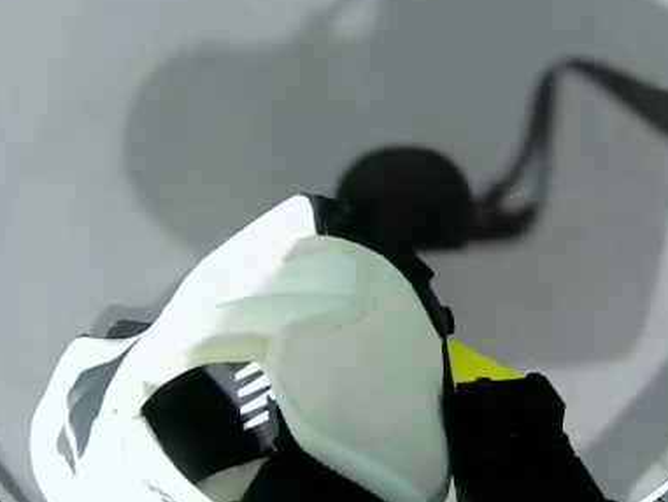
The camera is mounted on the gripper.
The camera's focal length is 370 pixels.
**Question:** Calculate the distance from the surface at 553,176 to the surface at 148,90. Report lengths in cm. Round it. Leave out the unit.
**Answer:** 23

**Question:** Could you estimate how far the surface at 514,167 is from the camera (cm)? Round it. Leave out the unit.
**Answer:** 17

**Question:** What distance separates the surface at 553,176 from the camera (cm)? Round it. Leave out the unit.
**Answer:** 17

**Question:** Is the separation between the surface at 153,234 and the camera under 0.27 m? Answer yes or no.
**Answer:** Yes

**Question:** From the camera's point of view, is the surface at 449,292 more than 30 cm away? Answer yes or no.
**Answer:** No

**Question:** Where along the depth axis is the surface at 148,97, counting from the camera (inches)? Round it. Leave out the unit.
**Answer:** 7

